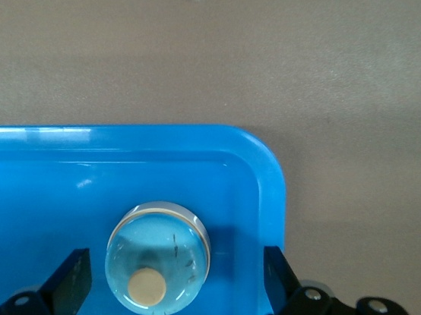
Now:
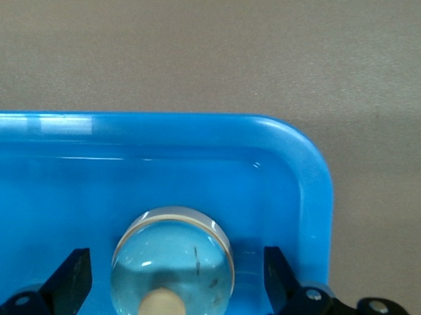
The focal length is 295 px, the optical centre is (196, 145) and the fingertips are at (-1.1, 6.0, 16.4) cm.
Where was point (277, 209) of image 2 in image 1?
[243, 201]
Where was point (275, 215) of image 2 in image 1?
[241, 206]
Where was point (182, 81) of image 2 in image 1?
[162, 95]
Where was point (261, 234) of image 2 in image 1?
[230, 222]
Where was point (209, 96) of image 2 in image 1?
[186, 107]
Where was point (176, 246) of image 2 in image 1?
[159, 233]
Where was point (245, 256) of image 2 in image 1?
[219, 241]
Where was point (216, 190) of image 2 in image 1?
[193, 186]
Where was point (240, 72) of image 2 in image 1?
[212, 86]
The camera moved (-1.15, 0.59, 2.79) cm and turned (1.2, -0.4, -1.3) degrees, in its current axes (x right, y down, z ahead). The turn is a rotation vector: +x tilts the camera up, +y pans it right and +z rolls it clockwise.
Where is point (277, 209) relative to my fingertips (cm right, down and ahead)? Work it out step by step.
Match in image 1: (243, 201)
Lens distortion: small
With the camera's turn undone = (243, 201) rotated by (-1.2, 0.4, 1.3) degrees = (244, 209)
Shift in x = 244 - 277 = -33 px
Pixels from centre = 244 - 196 = 48 px
Depth = (focal length * move right - pixels from centre * move ahead) / shift = (295 * (-1.15) - 48 * 2.79) / (-33) = (-339.25 - 133.92) / (-33) = -473.17 / (-33) = 14.3 cm
Right of the camera = (x - centre x) * depth / focal length = (277 - 196) * 14.3 / 295 = 3.9 cm
Down from the camera = (y - centre y) * depth / focal length = (209 - 145) * 14.3 / 295 = 3.1 cm
Offset = (right, down, depth) - fingertips = (3.9, 3.1, 14.3) - (-1.1, 6.0, 16.4) = (5.0, -2.9, -2.1) cm
Is that point where the fingertips would close? no
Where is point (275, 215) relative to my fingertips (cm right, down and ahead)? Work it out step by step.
Match in image 1: (241, 206)
Lens distortion: small
With the camera's turn undone = (241, 206) rotated by (-1.2, 0.4, 1.3) degrees = (242, 214)
Shift in x = 242 - 275 = -33 px
Pixels from centre = 242 - 196 = 46 px
Depth = (focal length * move right - pixels from centre * move ahead) / shift = (295 * (-1.15) - 46 * 2.79) / (-33) = (-339.25 - 128.34) / (-33) = -467.59 / (-33) = 14.2 cm
Right of the camera = (x - centre x) * depth / focal length = (275 - 196) * 14.2 / 295 = 3.8 cm
Down from the camera = (y - centre y) * depth / focal length = (215 - 145) * 14.2 / 295 = 3.4 cm
Offset = (right, down, depth) - fingertips = (3.8, 3.4, 14.2) - (-1.1, 6.0, 16.4) = (4.9, -2.6, -2.2) cm
Is that point where the fingertips would close? no
